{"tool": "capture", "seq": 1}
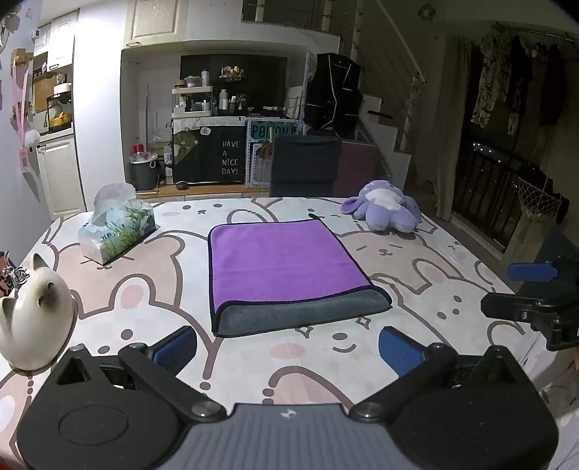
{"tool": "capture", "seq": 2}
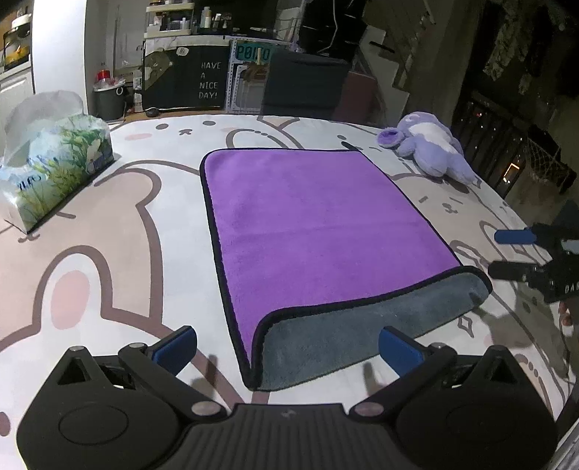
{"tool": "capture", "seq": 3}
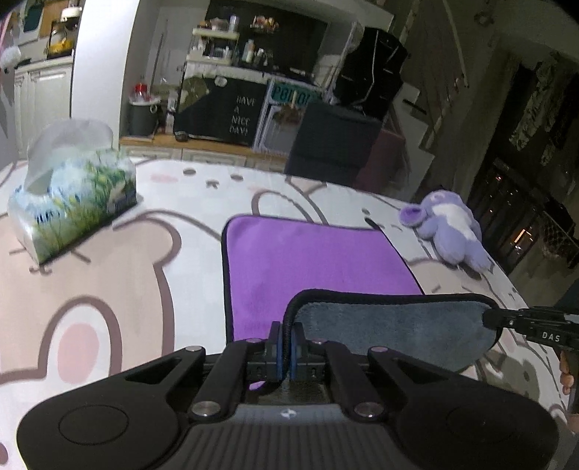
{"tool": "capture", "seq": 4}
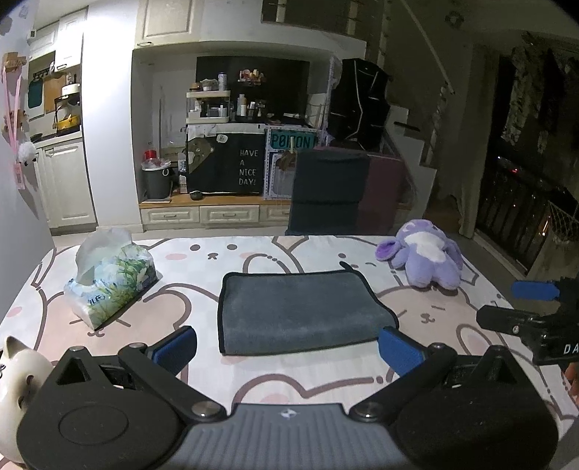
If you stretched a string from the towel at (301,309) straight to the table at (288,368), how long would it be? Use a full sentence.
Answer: The distance from the towel at (301,309) to the table at (288,368) is 0.12 meters.
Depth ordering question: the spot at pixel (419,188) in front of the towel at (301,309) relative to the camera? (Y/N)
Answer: N
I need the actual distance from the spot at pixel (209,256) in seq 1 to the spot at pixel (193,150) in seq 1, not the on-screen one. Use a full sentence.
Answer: The spot at pixel (209,256) in seq 1 and the spot at pixel (193,150) in seq 1 are 1.87 meters apart.
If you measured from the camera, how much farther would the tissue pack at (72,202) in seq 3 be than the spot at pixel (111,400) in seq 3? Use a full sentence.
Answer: The depth of the tissue pack at (72,202) in seq 3 minus the depth of the spot at pixel (111,400) in seq 3 comes out to 0.19 meters.
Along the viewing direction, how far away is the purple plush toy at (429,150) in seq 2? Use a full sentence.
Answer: The purple plush toy at (429,150) in seq 2 sits 0.48 meters from the camera.
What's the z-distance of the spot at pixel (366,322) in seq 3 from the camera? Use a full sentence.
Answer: The depth of the spot at pixel (366,322) in seq 3 is 0.18 meters.
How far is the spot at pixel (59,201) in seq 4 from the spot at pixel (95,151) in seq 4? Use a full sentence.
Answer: The straight-line distance between the spot at pixel (59,201) in seq 4 and the spot at pixel (95,151) in seq 4 is 0.63 meters.
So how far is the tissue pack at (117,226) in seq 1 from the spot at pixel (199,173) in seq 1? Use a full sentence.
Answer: Taking depth into account, the tissue pack at (117,226) in seq 1 and the spot at pixel (199,173) in seq 1 are 1.86 meters apart.
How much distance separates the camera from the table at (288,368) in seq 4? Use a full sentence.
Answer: The depth at the table at (288,368) in seq 4 is 0.37 meters.
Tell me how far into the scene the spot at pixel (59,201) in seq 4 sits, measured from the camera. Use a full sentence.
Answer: The range from the camera to the spot at pixel (59,201) in seq 4 is 1.80 meters.
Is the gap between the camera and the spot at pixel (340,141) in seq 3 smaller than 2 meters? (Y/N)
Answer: Y
